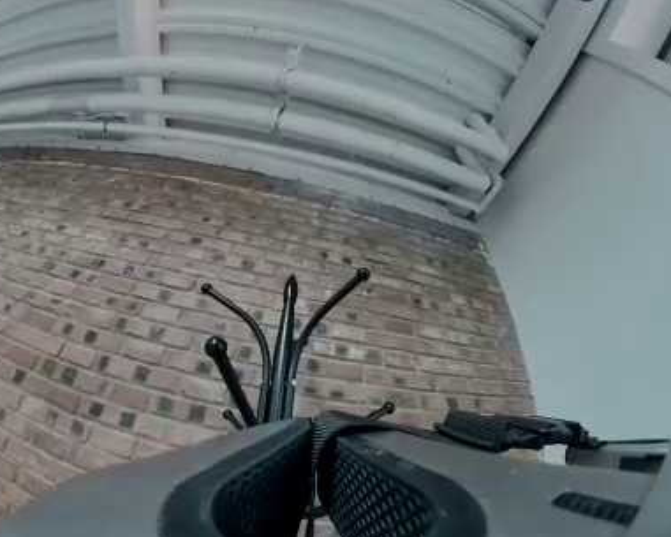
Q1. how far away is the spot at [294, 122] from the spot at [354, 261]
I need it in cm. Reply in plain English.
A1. The spot at [294, 122] lies at a distance from the spot at [354, 261] of about 59.9 cm.

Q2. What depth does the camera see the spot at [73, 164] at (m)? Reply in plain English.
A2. The spot at [73, 164] appears at a camera distance of 0.907 m.

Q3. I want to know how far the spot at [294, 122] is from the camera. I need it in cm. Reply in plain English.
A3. The spot at [294, 122] appears at a camera distance of 98.4 cm.

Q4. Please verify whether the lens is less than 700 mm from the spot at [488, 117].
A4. no

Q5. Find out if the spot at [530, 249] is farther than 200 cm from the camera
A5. no

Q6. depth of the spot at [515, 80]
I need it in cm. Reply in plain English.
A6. Looking through the camera, the spot at [515, 80] is about 111.1 cm away.

